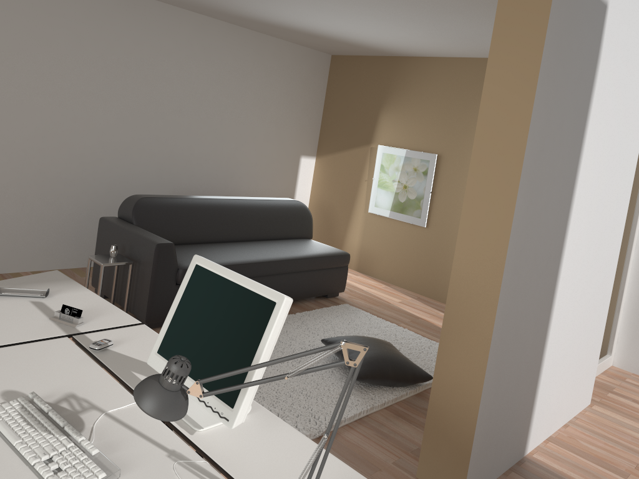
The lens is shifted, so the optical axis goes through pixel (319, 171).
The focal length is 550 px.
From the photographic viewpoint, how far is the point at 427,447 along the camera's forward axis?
2668 mm

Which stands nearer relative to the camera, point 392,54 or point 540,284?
point 540,284

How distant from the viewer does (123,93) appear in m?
5.23

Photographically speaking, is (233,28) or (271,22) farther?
(233,28)

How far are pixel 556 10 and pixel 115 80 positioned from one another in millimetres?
4027

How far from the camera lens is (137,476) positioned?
136 cm

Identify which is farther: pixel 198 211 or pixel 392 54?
pixel 392 54

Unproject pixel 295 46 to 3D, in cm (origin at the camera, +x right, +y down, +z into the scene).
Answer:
(-29, -153, 670)

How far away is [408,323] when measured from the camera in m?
5.03

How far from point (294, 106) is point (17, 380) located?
537cm

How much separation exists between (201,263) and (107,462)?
645 millimetres

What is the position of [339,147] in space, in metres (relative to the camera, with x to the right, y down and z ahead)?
(0.25, -0.31, 7.00)

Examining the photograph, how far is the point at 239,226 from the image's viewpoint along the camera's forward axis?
518 cm

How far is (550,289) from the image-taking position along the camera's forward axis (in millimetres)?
2916

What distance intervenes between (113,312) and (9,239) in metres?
2.91

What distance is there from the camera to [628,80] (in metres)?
3.32

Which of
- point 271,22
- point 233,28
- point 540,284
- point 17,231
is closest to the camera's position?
point 540,284

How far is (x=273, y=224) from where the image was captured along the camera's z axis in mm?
5490

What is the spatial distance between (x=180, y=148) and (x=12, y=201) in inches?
65.7

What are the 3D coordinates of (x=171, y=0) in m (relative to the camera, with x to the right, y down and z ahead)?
(-1.41, -1.63, 5.23)

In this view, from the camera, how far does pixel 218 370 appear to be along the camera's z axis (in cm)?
161

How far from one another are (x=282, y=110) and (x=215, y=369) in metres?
5.27

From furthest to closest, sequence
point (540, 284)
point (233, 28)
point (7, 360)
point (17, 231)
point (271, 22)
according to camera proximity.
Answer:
point (233, 28) > point (271, 22) > point (17, 231) > point (540, 284) > point (7, 360)
